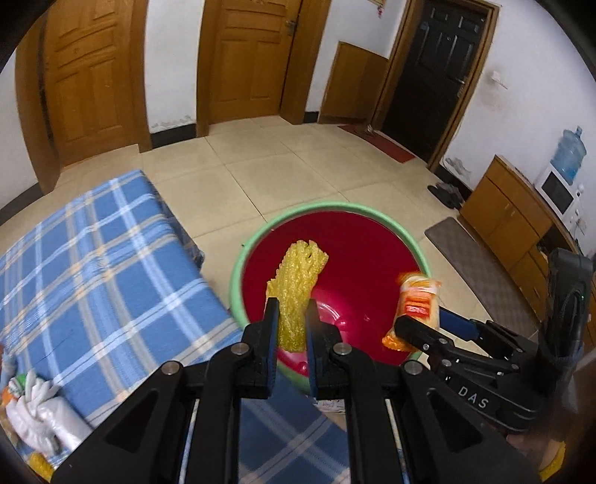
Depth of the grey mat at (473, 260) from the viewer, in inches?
44.8

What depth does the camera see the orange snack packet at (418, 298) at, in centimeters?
18.6

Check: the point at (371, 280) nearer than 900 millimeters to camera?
yes

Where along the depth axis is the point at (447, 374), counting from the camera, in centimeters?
9.1

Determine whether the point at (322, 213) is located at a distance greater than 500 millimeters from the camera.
no

